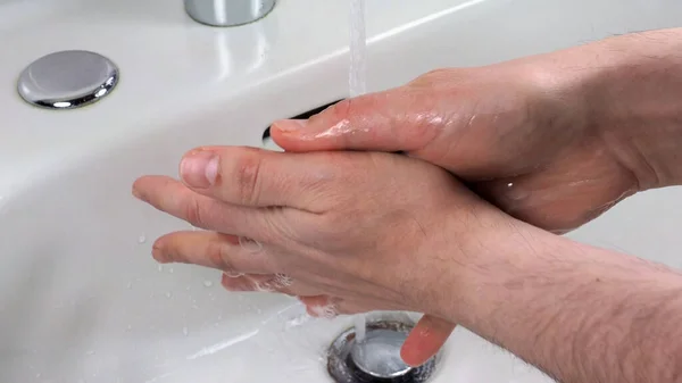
The real-world length of the chrome drain cover near (67,80) comes to approximately 2.0 inches.
The chrome drain cover near (67,80) lies at roughly 23.5 inches from the camera.
